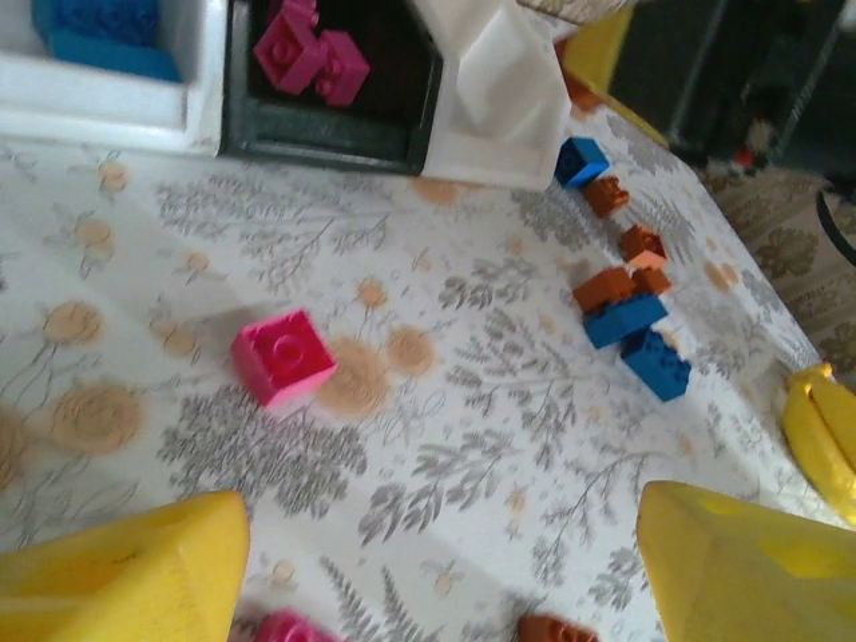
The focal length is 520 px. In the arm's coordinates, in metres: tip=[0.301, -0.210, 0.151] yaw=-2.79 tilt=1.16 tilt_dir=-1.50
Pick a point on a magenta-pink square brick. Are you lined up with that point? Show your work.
Magenta-pink square brick: at (281, 357)
Going straight down, the gripper lands at: (245, 604)
Gap right in the image ≈ -0.009 m (measured in the arm's xy plane; from this camera angle, the point appears right of the landing spot)
Gap up in the image ≈ 0.089 m
Image right, in the arm's axes = (cos(yaw), sin(yaw)) = (cos(-2.79), sin(-2.79)) = (-0.939, -0.344)
Image up, in the arm's axes = (-sin(yaw), cos(yaw)) = (0.344, -0.939)
Move = gap right × image right + gap up × image up = -0.009 × (-0.939, -0.344) + 0.089 × (0.344, -0.939) = (0.039, -0.080) m
New position = tip + move = (0.301, -0.210) + (0.039, -0.080) = (0.340, -0.290) m
Length of the move = √(0.039² + (-0.080)²) = 0.089 m
Lined up (within 0.02 m)? 0.089 ≥ 0.02, so no
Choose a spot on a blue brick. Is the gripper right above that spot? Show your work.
Blue brick: at (656, 361)
Going straight down, the gripper lands at: (245, 604)
Gap right in the image ≈ 0.255 m
Gap up in the image ≈ 0.170 m
Image right, in the arm's axes = (cos(yaw), sin(yaw)) = (cos(-2.79), sin(-2.79)) = (-0.939, -0.344)
Image up, in the arm's axes = (-sin(yaw), cos(yaw)) = (0.344, -0.939)
Move = gap right × image right + gap up × image up = 0.255 × (-0.939, -0.344) + 0.170 × (0.344, -0.939) = (-0.181, -0.247) m
New position = tip + move = (0.301, -0.210) + (-0.181, -0.247) = (0.120, -0.457) m
Length of the move = √((-0.181)² + (-0.247)²) = 0.306 m
Lined up (within 0.02 m)? 0.306 ≥ 0.02, so no
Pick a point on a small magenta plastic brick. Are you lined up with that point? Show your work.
Small magenta plastic brick: at (289, 54)
Going straight down, the gripper lands at: (245, 604)
Gap right in the image ≈ -0.042 m (measured in the arm's xy plane; from this camera angle, the point appears right of the landing spot)
Gap up in the image ≈ 0.280 m
Image right, in the arm's axes = (cos(yaw), sin(yaw)) = (cos(-2.79), sin(-2.79)) = (-0.939, -0.344)
Image up, in the arm's axes = (-sin(yaw), cos(yaw)) = (0.344, -0.939)
Move = gap right × image right + gap up × image up = -0.042 × (-0.939, -0.344) + 0.280 × (0.344, -0.939) = (0.136, -0.248) m
New position = tip + move = (0.301, -0.210) + (0.136, -0.248) = (0.437, -0.458) m
Length of the move = √(0.136² + (-0.248)²) = 0.283 m
Lined up (within 0.02 m)? 0.283 ≥ 0.02, so no
